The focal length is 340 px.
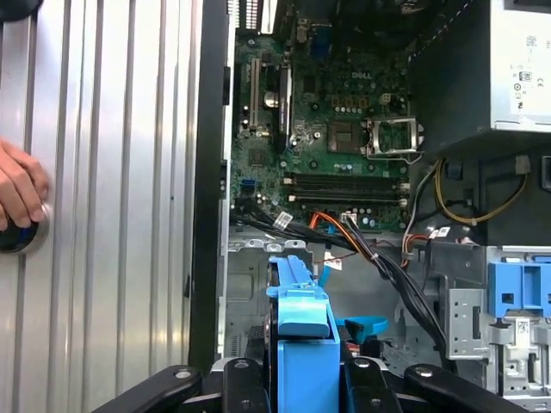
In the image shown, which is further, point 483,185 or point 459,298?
point 483,185

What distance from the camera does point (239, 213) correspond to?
0.381 m

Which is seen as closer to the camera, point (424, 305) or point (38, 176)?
point (424, 305)

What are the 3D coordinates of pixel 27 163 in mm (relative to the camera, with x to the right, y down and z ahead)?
(-291, -55, 400)

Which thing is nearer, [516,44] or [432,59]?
[516,44]

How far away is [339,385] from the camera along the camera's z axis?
11.3 centimetres

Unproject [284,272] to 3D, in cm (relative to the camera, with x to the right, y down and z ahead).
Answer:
(0.6, 3.1, 17.2)

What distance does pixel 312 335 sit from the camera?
0.114 m

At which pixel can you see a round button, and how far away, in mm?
[15, 235], 377 mm

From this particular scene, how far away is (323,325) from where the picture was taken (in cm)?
11.3

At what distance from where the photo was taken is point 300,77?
0.435 m

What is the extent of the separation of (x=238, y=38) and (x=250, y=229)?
0.242 metres

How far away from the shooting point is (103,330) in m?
0.416

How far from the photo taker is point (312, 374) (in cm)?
11.2

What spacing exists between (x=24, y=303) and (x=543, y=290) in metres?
0.547

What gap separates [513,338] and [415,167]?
23.3cm

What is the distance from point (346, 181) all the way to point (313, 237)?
3.95 inches

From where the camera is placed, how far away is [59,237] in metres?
0.417
